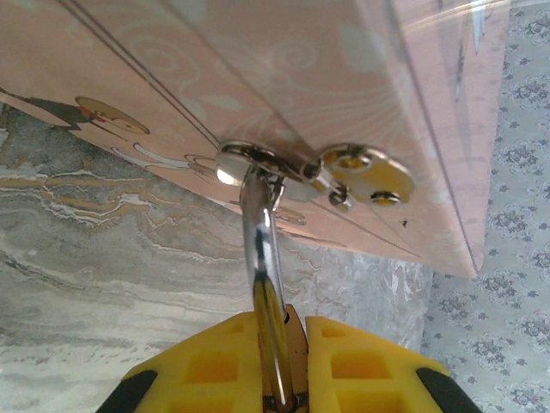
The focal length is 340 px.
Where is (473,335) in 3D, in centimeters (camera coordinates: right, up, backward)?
(34.5, -22.6, -59.1)

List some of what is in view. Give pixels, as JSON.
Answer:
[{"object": "pink tin", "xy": [447, 60]}]

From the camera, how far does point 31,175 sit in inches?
3.47

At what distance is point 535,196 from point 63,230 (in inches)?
27.09

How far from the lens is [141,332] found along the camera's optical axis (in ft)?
0.402

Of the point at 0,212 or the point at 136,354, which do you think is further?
the point at 136,354

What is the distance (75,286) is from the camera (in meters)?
0.101

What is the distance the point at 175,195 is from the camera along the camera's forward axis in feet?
0.415

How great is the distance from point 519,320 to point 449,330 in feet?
0.364

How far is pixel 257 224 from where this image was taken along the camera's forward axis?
2.65 inches

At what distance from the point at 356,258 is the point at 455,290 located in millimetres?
436

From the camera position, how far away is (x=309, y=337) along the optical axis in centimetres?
7.6

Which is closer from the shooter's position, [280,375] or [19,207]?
[280,375]

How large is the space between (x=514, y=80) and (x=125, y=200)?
2.379 feet

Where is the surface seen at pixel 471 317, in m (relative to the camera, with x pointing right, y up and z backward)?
(0.343, -0.196, -0.596)

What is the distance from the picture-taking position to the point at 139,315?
121 mm

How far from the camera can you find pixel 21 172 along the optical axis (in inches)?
3.40

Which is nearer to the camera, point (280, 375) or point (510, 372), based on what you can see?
point (280, 375)
